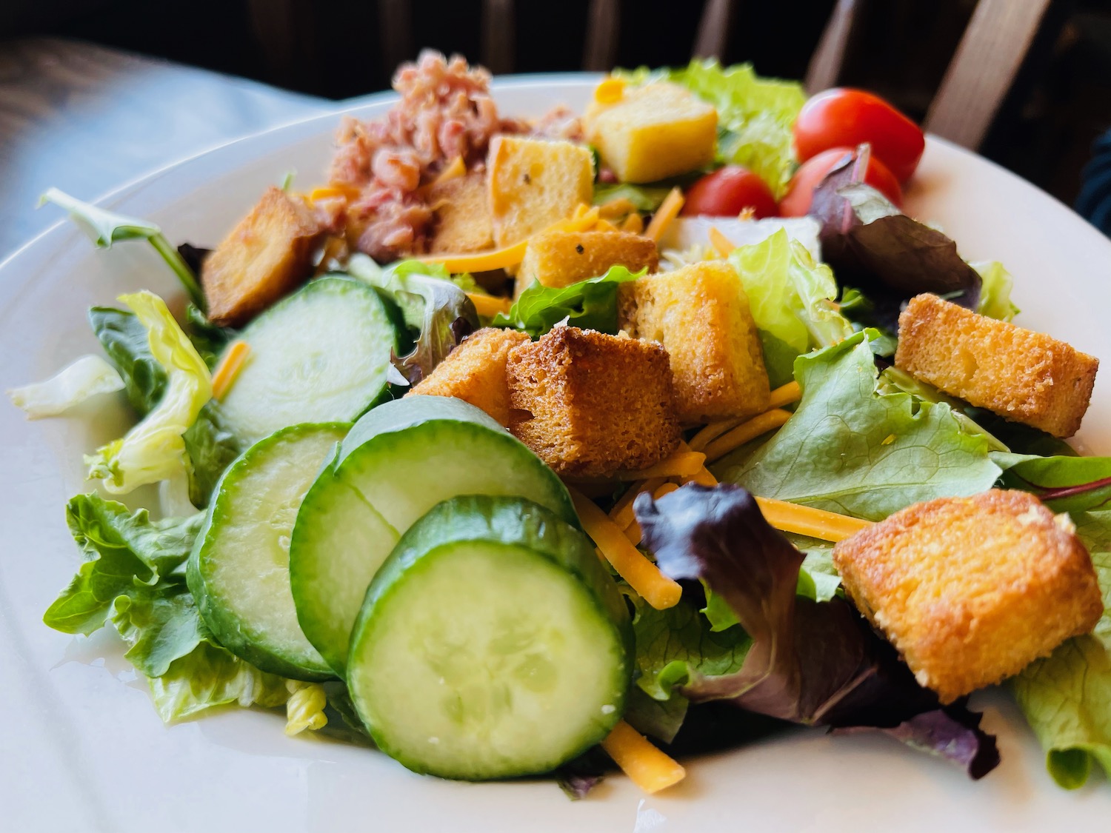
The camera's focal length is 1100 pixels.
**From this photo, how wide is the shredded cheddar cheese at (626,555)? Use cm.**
Roughly 0.5 cm.

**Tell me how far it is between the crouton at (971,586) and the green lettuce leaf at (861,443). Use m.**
Around 0.039 m.

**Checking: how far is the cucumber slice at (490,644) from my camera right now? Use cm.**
Approximately 15.2 cm.

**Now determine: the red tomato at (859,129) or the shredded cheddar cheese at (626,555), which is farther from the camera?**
Probably the red tomato.

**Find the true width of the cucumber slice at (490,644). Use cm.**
I'd put it at 4.0 cm.

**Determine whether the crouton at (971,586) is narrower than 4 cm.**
Yes

